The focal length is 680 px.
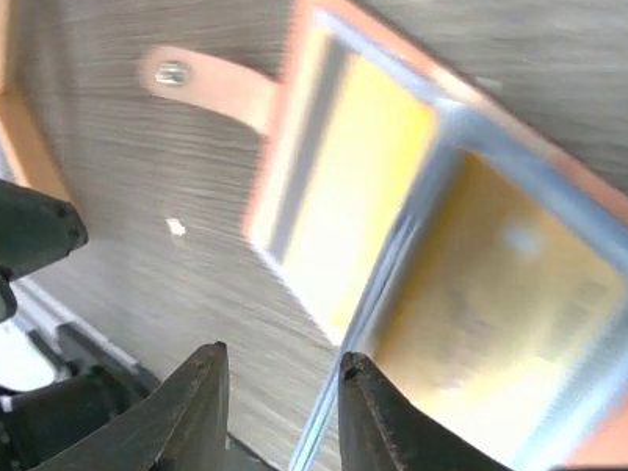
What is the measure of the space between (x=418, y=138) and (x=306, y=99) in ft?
0.166

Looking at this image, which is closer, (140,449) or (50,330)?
(140,449)

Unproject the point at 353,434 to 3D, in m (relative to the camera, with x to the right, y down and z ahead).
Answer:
(0.006, 0.031, 0.102)

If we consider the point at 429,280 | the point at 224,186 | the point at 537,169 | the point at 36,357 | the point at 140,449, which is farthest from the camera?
the point at 36,357

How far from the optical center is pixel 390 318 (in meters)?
0.208

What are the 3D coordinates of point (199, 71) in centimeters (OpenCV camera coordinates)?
(-4.2, -6.0, 25.2)

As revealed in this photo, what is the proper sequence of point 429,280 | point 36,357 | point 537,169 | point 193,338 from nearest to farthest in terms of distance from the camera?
point 537,169 → point 429,280 → point 193,338 → point 36,357

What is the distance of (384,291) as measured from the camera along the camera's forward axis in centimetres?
20.6

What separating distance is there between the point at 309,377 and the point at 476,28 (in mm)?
148

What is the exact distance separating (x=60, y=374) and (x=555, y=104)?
17.15 inches

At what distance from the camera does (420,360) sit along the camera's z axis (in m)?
0.201

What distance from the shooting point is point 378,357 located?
216 mm

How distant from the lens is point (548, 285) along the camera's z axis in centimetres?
16.4

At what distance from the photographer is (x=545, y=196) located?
0.162 m

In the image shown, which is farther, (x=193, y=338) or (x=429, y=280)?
(x=193, y=338)

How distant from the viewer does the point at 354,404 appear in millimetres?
107

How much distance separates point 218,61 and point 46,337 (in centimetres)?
36.3

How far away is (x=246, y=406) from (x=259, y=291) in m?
0.064

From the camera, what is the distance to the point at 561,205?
159 millimetres

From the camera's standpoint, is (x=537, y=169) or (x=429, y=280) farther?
(x=429, y=280)

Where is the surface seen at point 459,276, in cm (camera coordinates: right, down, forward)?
(3.9, 1.1, 18.4)

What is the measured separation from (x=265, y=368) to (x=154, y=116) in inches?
5.20

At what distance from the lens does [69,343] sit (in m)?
0.492
